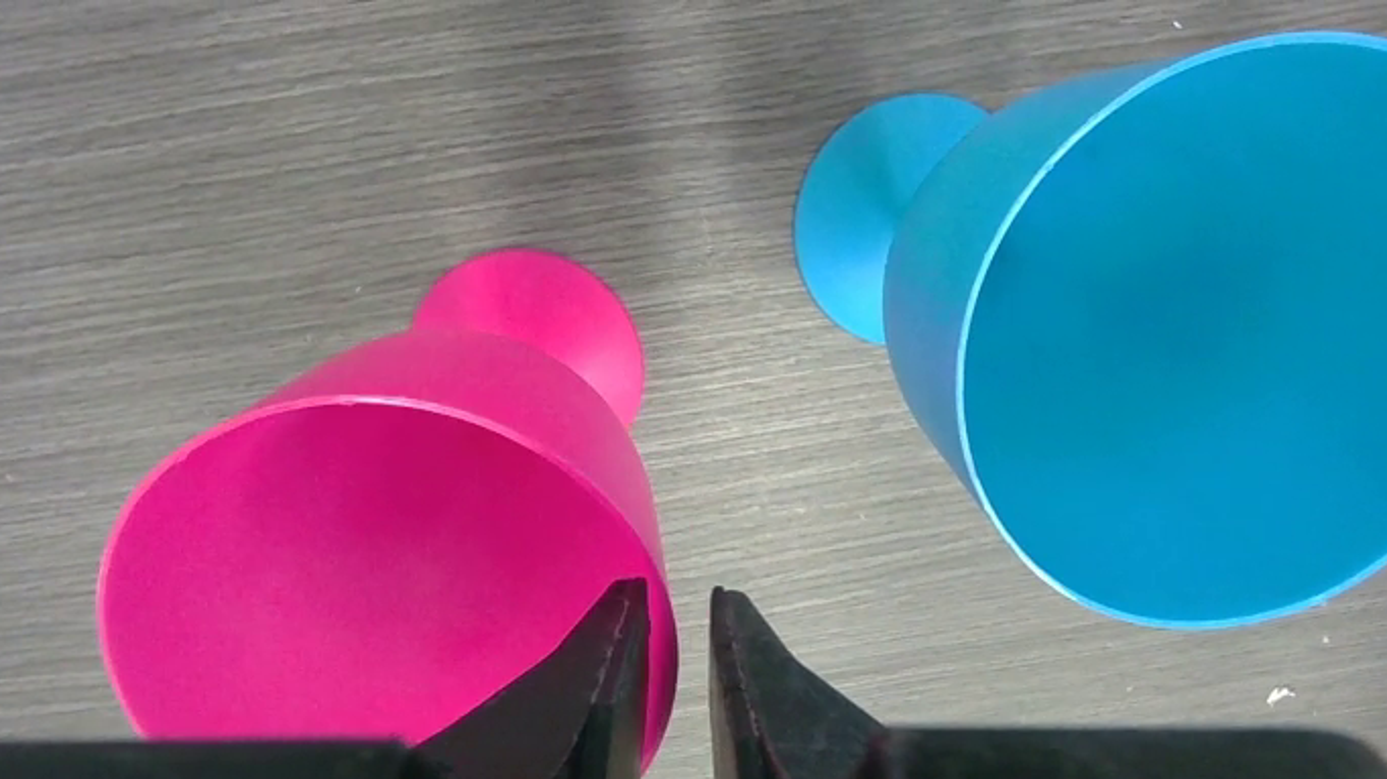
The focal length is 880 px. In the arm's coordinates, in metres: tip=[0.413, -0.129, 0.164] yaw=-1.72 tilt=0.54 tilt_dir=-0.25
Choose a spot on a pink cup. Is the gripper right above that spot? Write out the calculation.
Pink cup: at (375, 540)
Where the gripper would land: (670, 599)
Offset right in the picture ~ -0.059 m
Offset up in the picture ~ -0.004 m
Picture right, in the arm's axes = (cos(yaw), sin(yaw)) = (cos(-1.72), sin(-1.72)) = (-0.149, -0.989)
Picture up, in the arm's axes = (-sin(yaw), cos(yaw)) = (0.989, -0.149)
Move = offset right * picture right + offset up * picture up = -0.059 * (-0.149, -0.989) + (-0.004) * (0.989, -0.149) = (0.005, 0.059) m
Goal = tip + move = (0.413, -0.129) + (0.005, 0.059) = (0.418, -0.070) m
Length of the move = sqrt(0.005**2 + 0.059**2) = 0.059 m
Lined up (within 0.02 m)? 0.059 >= 0.02, so no
